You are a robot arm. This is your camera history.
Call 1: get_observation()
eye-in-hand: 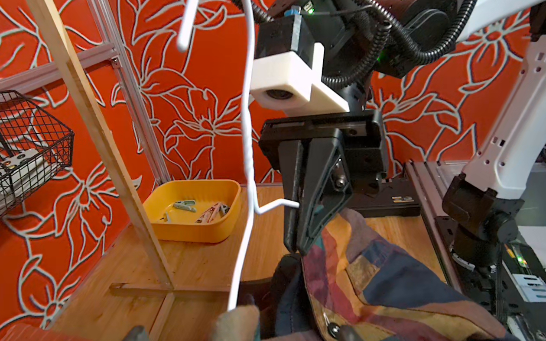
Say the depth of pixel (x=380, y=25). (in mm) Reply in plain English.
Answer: Pixel (x=380, y=25) is at a depth of 261mm.
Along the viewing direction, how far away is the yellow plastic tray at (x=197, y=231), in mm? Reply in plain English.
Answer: The yellow plastic tray at (x=197, y=231) sits 635mm from the camera.
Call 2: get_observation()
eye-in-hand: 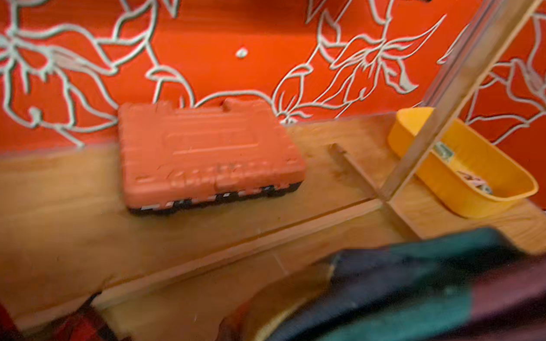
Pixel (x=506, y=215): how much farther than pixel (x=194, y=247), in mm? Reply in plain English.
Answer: In this image, pixel (x=506, y=215) is behind pixel (x=194, y=247) by roughly 208mm.
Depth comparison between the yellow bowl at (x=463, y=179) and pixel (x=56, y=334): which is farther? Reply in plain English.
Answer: Out of the yellow bowl at (x=463, y=179) and pixel (x=56, y=334), the one further from the camera is the yellow bowl at (x=463, y=179).
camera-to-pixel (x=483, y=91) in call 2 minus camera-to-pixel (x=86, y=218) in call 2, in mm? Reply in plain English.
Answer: Along the optical axis, pixel (x=483, y=91) in call 2 lies beyond pixel (x=86, y=218) in call 2 by 405mm.
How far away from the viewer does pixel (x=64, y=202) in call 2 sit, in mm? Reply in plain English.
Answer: In camera coordinates, pixel (x=64, y=202) in call 2 has a depth of 368mm.
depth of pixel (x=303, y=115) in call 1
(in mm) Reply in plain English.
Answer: From where the picture was taken, pixel (x=303, y=115) in call 1 is about 247mm away.
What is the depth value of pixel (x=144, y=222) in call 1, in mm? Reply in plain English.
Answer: Seen from the camera, pixel (x=144, y=222) in call 1 lies at a depth of 443mm.
